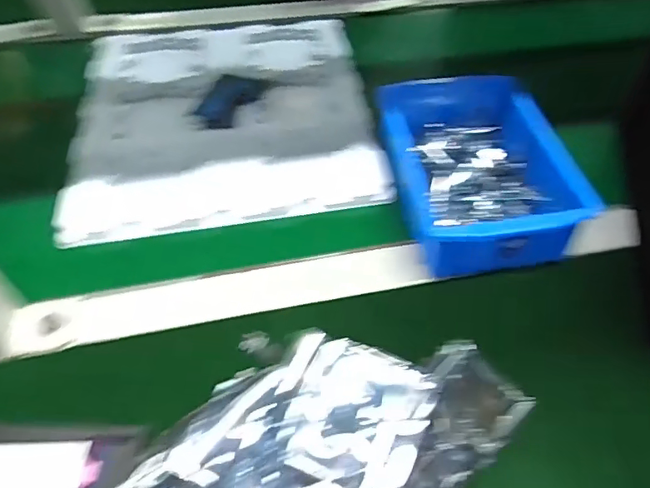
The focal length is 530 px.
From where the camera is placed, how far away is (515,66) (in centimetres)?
63.1

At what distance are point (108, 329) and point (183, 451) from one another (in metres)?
0.140

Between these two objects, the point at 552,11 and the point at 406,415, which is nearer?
the point at 406,415

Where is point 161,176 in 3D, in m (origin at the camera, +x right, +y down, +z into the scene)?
(-0.148, -0.062, 0.510)

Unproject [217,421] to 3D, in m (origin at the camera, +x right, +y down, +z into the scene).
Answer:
(-0.064, 0.108, 0.331)

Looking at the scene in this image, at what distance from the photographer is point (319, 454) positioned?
1.035 feet

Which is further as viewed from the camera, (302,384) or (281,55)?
(281,55)

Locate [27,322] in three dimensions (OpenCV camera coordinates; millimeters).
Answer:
(-212, 57, 409)

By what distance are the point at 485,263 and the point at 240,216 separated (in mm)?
215

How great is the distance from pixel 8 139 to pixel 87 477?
3.095 ft

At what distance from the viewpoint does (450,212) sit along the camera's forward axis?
0.435 meters

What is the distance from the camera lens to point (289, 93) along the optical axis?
1.887 ft

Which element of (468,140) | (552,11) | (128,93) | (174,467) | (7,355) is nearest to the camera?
(174,467)

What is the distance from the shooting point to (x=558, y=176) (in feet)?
1.344

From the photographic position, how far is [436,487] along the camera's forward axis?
30.3 cm

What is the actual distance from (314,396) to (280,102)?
0.344m

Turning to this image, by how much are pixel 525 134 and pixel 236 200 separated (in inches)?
10.49

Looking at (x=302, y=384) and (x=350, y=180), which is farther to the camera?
(x=350, y=180)

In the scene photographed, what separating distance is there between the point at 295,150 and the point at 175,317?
0.637 feet

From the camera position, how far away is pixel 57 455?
13.76 inches

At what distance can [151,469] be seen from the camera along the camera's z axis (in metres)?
0.316

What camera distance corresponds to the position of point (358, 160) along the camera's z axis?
0.503 meters

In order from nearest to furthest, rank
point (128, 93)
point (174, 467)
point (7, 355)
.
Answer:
point (174, 467) → point (7, 355) → point (128, 93)
